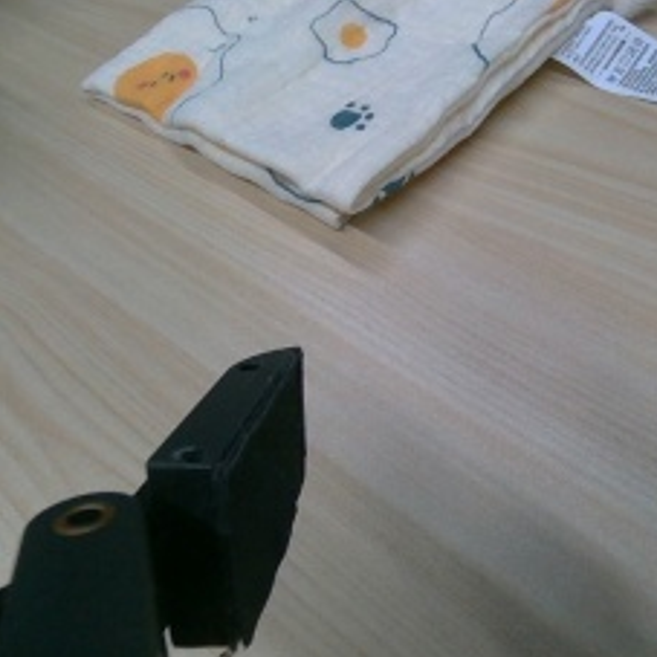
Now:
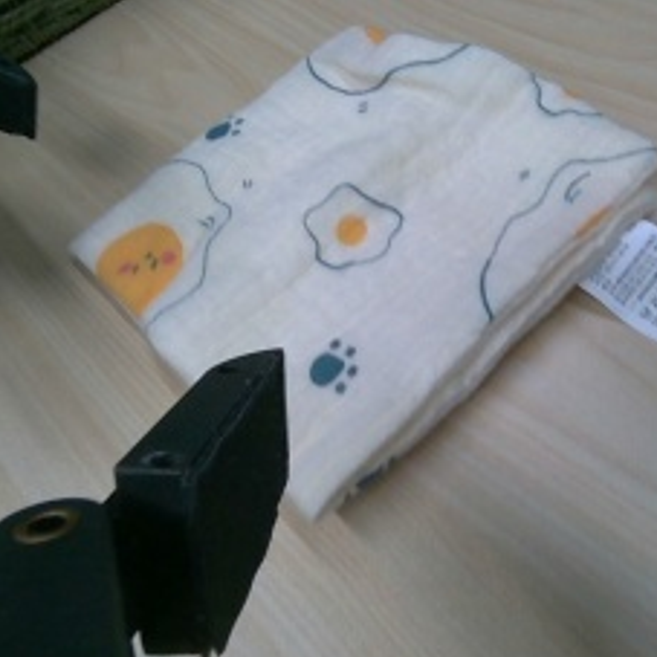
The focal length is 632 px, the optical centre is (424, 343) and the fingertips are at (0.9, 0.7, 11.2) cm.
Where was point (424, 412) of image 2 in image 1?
[436, 135]
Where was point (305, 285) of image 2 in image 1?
[316, 75]
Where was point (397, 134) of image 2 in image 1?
out of view
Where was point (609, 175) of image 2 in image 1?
out of view
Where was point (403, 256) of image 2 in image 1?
[401, 49]
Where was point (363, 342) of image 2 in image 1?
[375, 100]
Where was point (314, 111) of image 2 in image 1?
out of view
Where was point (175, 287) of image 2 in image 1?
[195, 87]
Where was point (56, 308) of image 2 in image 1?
[71, 133]
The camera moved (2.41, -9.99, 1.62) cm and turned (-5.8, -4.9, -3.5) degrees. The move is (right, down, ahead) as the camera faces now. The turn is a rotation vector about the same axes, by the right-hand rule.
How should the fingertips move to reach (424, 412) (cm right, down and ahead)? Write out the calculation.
In image 1: (436, 135)
Lens distortion: small
Corrected for the turn = (436, 135) rotated by (5.8, 4.9, 3.5) degrees = (507, 63)
Shift in y = 63 - 412 = -349 px
Pixels from centre = 63 - 343 = -280 px
Depth = (focal length * move down - pixels from centre * move ahead) / shift = (632 * (-9.99) - (-280) * 1.62) / (-349) = (-6313.68 - (-453.6)) / (-349) = -5860.08 / (-349) = 16.8 cm
Right of the camera = (x - centre x) * depth / focal length = (424 - 424) * 16.8 / 632 = 0.0 cm
Down from the camera = (y - centre y) * depth / focal length = (412 - 343) * 16.8 / 632 = 1.8 cm
Offset = (right, down, depth) - fingertips = (0.0, 1.8, 16.8) - (0.9, 0.7, 11.2) = (-0.9, 1.1, 5.6) cm
Between the fingers? no
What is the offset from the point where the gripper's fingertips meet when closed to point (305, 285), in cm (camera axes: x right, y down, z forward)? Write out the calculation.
In image 1: (316, 75)
Lens distortion: small
Corrected for the turn = (316, 75) rotated by (5.8, 4.9, 3.5) degrees = (386, -6)
Shift in y = -6 - 285 = -291 px
Pixels from centre = -6 - 343 = -349 px
Depth = (focal length * move down - pixels from centre * move ahead) / shift = (632 * (-9.99) - (-349) * 1.62) / (-291) = (-6313.68 - (-565.38)) / (-291) = -5748.3 / (-291) = 19.8 cm
Right of the camera = (x - centre x) * depth / focal length = (305 - 424) * 19.8 / 632 = -3.7 cm
Down from the camera = (y - centre y) * depth / focal length = (285 - 343) * 19.8 / 632 = -1.8 cm
Offset = (right, down, depth) - fingertips = (-3.7, -1.8, 19.8) - (0.9, 0.7, 11.2) = (-4.6, -2.5, 8.6) cm
Between the fingers? no
